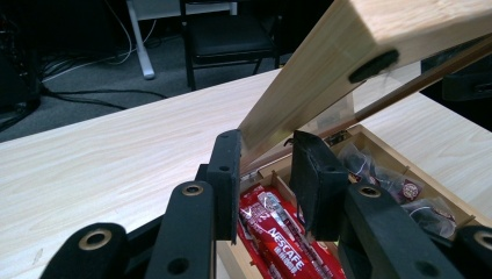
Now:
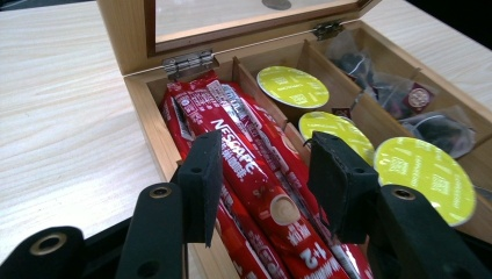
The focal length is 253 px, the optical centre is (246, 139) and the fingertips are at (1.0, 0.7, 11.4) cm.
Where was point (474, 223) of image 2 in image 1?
out of view
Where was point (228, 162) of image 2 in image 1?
[283, 261]
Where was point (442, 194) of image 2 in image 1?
out of view
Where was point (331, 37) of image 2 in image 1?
[339, 142]
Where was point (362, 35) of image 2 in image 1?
[362, 138]
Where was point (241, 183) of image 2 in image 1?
[294, 277]
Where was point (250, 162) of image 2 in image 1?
[298, 261]
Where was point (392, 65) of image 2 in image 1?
[388, 161]
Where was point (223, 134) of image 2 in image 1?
[277, 241]
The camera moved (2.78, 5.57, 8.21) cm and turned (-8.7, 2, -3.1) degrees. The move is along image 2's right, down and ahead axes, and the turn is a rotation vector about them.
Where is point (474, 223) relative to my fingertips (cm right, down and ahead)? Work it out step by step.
Match in image 1: out of view, so can't triangulate
Estimated depth ≈ 14.8 cm
Right of the camera ≈ 13.5 cm
Down from the camera ≈ 5.0 cm
Offset = (right, down, depth) − fingertips = (13.5, 5.0, 14.8) − (1.0, 0.7, 11.4) = (12.5, 4.3, 3.4) cm
Between the fingers? no
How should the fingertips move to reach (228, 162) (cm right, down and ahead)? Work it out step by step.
Match in image 1: (283, 261)
Lens distortion: small
Without the rotation = (283, 261) rotated by (8.7, -2, 3.1) degrees = (267, 218)
Parallax in y = 218 − 162 = 56 px
Pixels from centre = 218 − 139 = 79 px
Depth = (focal length × move down − pixels from centre × move ahead) ÷ parallax = (253 × 5.57 − 79 × 8.21) ÷ 56 = (1409.21 − 648.59) ÷ 56 = 760.62 ÷ 56 = 13.6 cm
Right of the camera = (x − centre x) × depth ÷ focal length = (228 − 246) × 13.6 ÷ 253 = -1.0 cm
Down from the camera = (y − centre y) × depth ÷ focal length = (162 − 139) × 13.6 ÷ 253 = 1.2 cm
Offset = (right, down, depth) − fingertips = (-1.0, 1.2, 13.6) − (1.0, 0.7, 11.4) = (-2.0, 0.5, 2.2) cm
Between the fingers? no
